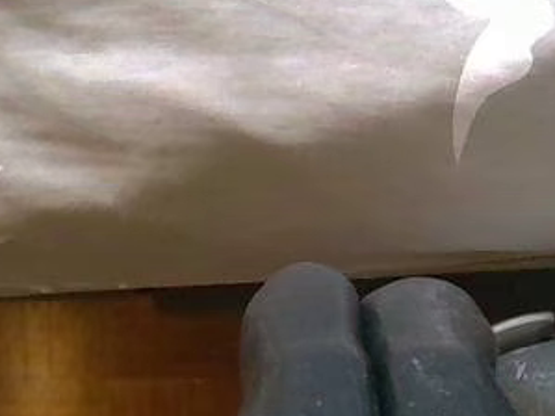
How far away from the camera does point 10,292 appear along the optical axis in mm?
302

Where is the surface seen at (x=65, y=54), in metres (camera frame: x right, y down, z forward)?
(-0.068, -0.049, 0.247)

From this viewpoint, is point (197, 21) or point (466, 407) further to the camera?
point (197, 21)

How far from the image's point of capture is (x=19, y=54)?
0.249m

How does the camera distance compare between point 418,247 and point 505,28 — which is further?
point 418,247

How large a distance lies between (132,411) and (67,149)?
49.5 centimetres

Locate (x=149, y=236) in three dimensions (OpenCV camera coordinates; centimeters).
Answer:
(-4.6, 1.0, 26.7)

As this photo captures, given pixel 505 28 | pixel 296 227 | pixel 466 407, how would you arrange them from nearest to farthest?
pixel 466 407 < pixel 505 28 < pixel 296 227

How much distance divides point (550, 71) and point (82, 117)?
148 millimetres

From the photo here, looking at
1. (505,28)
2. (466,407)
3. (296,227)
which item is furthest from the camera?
(296,227)

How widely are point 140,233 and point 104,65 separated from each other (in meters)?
0.058

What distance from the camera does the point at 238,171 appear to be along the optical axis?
246mm

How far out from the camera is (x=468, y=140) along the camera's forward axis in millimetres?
236

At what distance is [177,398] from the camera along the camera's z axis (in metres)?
0.685

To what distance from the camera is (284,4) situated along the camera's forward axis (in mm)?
235

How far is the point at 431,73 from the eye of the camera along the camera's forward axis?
22.9 cm

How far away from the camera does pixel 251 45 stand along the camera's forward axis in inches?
9.32

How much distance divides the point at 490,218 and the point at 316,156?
2.64 inches

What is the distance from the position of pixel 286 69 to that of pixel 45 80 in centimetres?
8.0

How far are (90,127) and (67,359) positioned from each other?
509 mm

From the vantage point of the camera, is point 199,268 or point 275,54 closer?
point 275,54

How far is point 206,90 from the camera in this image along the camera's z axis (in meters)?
0.240

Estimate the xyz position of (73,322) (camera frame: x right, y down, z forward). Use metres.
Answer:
(-0.195, 0.108, 0.706)
